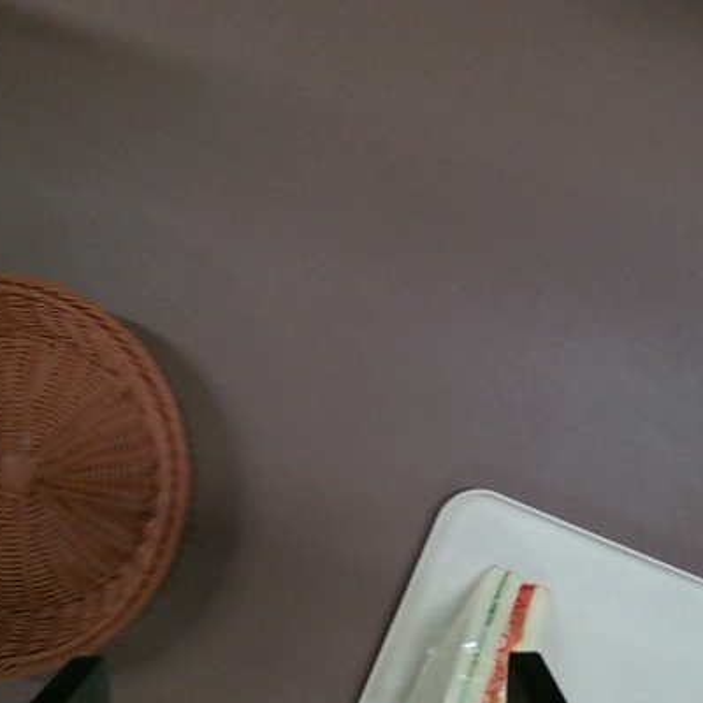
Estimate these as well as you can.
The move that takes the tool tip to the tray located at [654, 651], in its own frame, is 8.3 inches right, 7.0 inches down and 13.3 inches forward.
